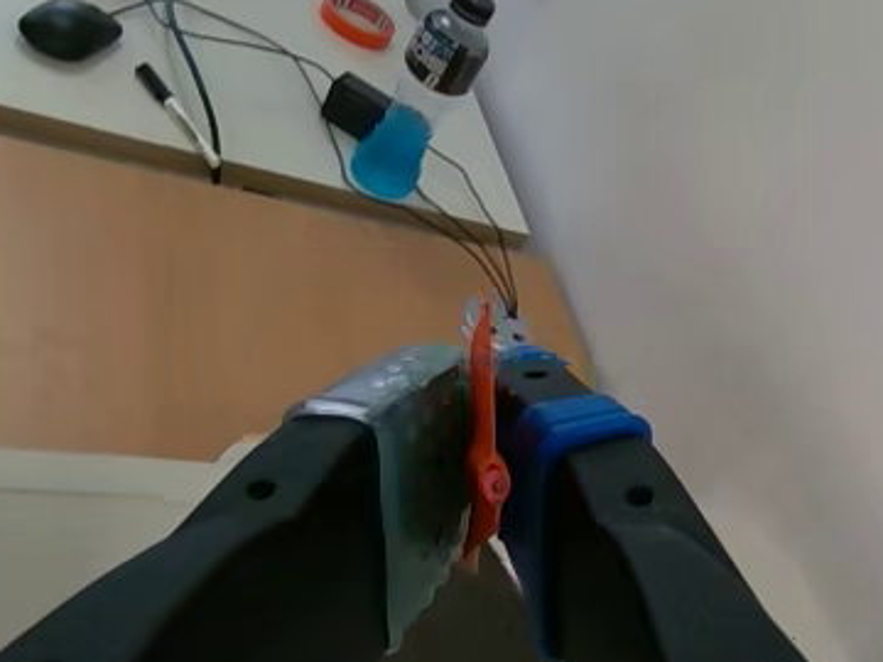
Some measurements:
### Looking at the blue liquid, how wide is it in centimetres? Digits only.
6.0

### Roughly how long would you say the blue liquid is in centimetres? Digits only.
9.2

